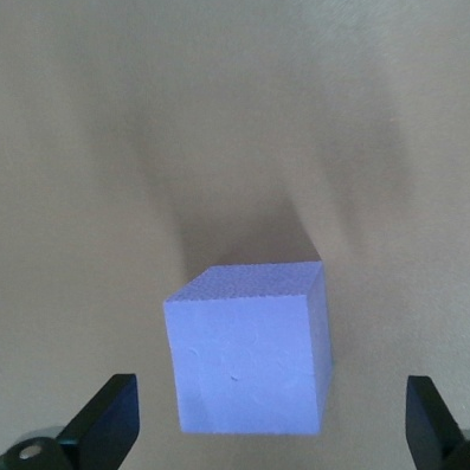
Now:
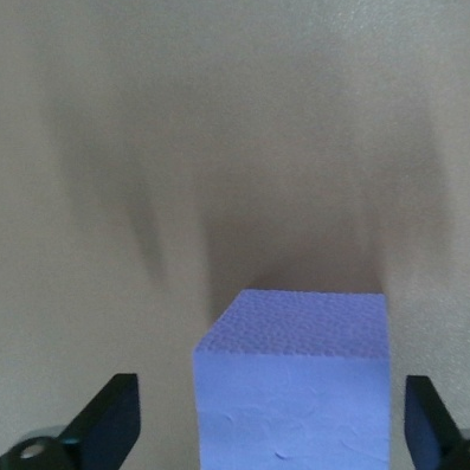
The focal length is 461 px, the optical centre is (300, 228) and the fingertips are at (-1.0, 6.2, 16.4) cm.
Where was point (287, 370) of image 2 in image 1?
[233, 310]
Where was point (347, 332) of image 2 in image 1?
[282, 283]
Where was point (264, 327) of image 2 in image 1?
[220, 285]
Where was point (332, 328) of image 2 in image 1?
[271, 282]
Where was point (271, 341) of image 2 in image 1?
[223, 292]
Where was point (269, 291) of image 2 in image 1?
[231, 266]
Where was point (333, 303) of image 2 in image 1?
[279, 269]
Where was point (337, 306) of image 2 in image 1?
[282, 270]
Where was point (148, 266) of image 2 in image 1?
[135, 256]
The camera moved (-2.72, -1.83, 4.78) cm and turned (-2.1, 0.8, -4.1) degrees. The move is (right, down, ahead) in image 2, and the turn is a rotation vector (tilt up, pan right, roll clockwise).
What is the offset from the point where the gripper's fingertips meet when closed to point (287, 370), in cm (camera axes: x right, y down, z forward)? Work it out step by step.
In image 1: (233, 310)
Lens distortion: small
Without the rotation = (233, 310) rotated by (2.1, -0.8, 4.1) degrees = (222, 288)
Shift in y = 288 - 370 = -82 px
Pixels from centre = 288 - 228 = 60 px
Depth = (focal length × move down - pixels from centre × move ahead) / shift = (461 × (-1.83) - 60 × 4.78) / (-82) = (-843.63 - 286.8) / (-82) = -1130.43 / (-82) = 13.8 cm
Right of the camera = (x - centre x) × depth / focal length = (287 - 300) × 13.8 / 461 = -0.4 cm
Down from the camera = (y - centre y) × depth / focal length = (370 - 228) × 13.8 / 461 = 4.3 cm
From the fingertips = (right, down, depth) - fingertips = (-0.4, 4.3, 13.8) - (-1.0, 6.2, 16.4) = (0.6, -1.9, -2.6) cm
Between the fingers? no
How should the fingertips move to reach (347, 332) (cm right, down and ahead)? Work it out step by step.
In image 1: (282, 283)
Lens distortion: small
Without the rotation = (282, 283) rotated by (2.1, -0.8, 4.1) degrees = (272, 264)
Shift in x = 272 - 347 = -75 px
Pixels from centre = 272 - 300 = -28 px
Depth = (focal length × move right - pixels from centre × move ahead) / shift = (461 × (-2.72) - (-28) × 4.78) / (-75) = (-1253.92 - (-133.84)) / (-75) = -1120.08 / (-75) = 14.9 cm
Right of the camera = (x - centre x) × depth / focal length = (347 - 300) × 14.9 / 461 = 1.5 cm
Down from the camera = (y - centre y) × depth / focal length = (332 - 228) × 14.9 / 461 = 3.4 cm
From the fingertips = (right, down, depth) - fingertips = (1.5, 3.4, 14.9) - (-1.0, 6.2, 16.4) = (2.5, -2.8, -1.5) cm
Between the fingers? no
